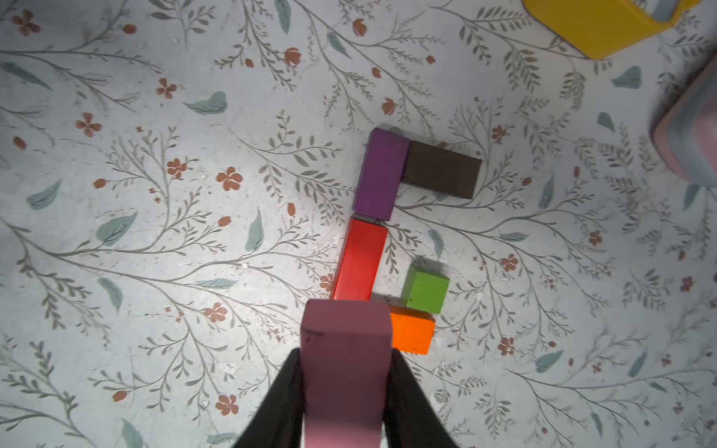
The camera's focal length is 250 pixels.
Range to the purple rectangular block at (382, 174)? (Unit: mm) 187 mm.
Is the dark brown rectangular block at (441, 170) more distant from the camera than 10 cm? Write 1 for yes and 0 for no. 1
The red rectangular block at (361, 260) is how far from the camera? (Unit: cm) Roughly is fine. 19 cm.
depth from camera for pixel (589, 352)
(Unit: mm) 254 mm.
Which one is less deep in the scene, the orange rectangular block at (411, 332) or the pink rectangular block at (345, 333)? The pink rectangular block.
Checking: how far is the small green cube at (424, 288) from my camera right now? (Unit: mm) 202 mm.
